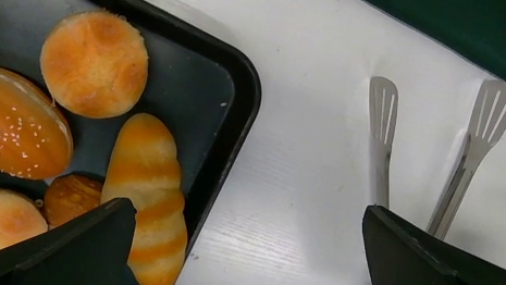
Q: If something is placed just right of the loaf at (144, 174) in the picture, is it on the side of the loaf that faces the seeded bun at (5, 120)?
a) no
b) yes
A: a) no
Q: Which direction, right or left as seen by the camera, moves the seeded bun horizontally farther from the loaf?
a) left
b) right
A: a) left
